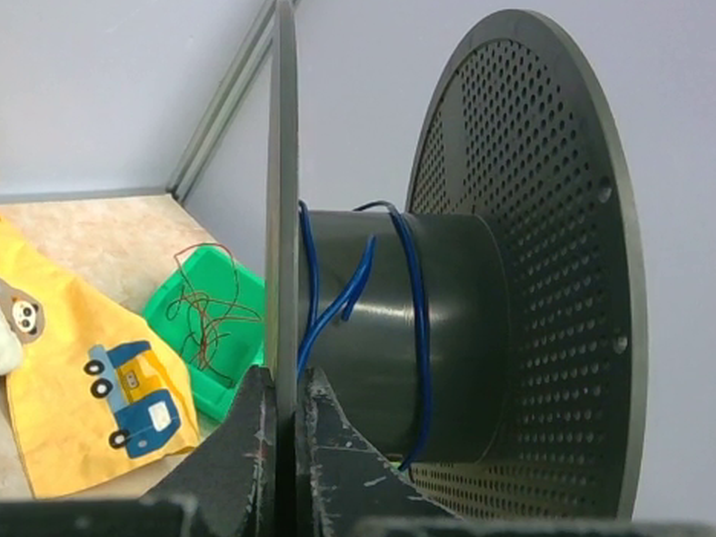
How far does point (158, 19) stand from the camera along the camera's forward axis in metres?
0.76

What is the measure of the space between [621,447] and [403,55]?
0.78m

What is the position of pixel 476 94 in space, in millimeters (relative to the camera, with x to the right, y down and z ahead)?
(34, -51, 199)

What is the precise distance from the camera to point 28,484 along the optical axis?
17.96 inches

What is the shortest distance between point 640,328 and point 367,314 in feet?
0.23

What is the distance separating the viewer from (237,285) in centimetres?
72.2

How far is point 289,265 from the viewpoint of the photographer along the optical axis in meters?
0.12

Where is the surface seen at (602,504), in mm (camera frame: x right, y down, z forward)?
(47, 46, 131)

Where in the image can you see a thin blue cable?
[357,280]

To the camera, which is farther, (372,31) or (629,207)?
(372,31)

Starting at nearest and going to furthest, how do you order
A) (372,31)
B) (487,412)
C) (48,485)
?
(487,412) < (48,485) < (372,31)

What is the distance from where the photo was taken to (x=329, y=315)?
0.17 m

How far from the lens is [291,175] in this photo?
4.93 inches

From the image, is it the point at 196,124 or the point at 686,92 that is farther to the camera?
the point at 196,124

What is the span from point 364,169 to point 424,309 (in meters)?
0.72

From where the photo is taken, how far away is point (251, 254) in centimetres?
97.7

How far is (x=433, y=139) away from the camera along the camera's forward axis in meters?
0.23

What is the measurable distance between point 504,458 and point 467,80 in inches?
4.41
